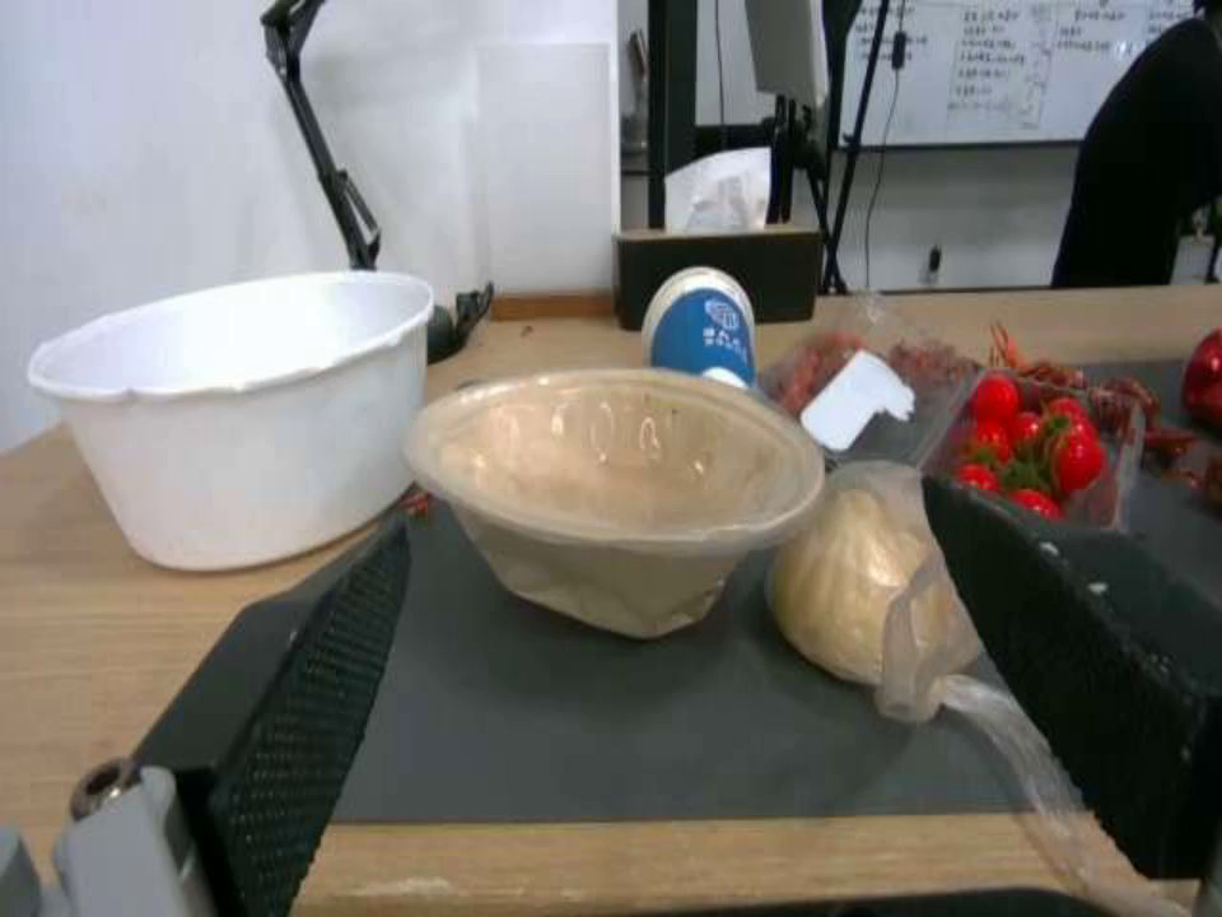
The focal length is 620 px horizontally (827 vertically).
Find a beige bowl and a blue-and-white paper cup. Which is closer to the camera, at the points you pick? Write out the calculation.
Beige bowl: at (611, 484), depth ≈ 34.6 cm
Blue-and-white paper cup: at (702, 324), depth ≈ 42.2 cm
Compare the depths: 34.6 < 42.2
Closer to the camera: beige bowl
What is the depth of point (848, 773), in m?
0.23
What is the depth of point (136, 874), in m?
0.06
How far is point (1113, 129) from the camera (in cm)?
163.9
